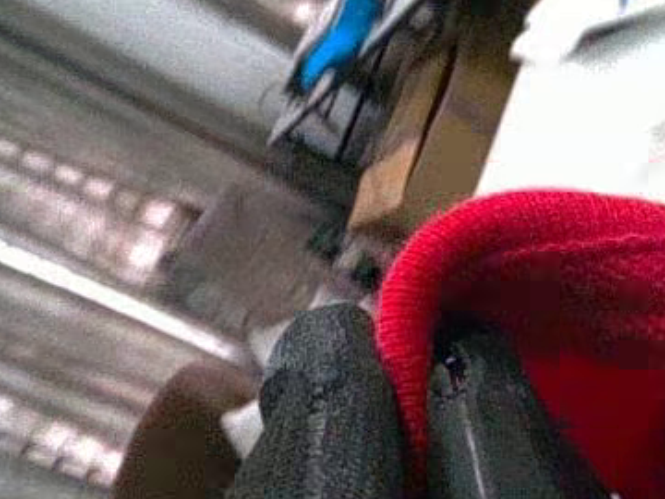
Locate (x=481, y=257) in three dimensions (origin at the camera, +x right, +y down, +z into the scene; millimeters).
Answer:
(16, 1, 82)

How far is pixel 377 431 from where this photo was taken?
0.223 ft

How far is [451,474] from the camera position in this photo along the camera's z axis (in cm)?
6.5

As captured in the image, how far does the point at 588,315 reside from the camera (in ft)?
0.281

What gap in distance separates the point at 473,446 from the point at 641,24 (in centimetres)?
67.6

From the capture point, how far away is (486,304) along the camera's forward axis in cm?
8.7

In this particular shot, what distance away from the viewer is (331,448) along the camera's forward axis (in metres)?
0.066

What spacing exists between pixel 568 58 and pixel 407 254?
0.750 meters

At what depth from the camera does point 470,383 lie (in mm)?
72

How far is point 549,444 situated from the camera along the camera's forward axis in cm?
6.7

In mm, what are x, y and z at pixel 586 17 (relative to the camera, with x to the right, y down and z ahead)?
(233, -212, 700)

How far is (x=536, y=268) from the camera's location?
0.270ft

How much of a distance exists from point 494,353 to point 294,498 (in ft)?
0.085

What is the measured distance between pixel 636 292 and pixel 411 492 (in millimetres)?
32

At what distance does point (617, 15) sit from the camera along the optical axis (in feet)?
2.082

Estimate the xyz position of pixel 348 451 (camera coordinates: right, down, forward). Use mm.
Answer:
(1, 18, 66)

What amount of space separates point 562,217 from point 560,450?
2.6 cm
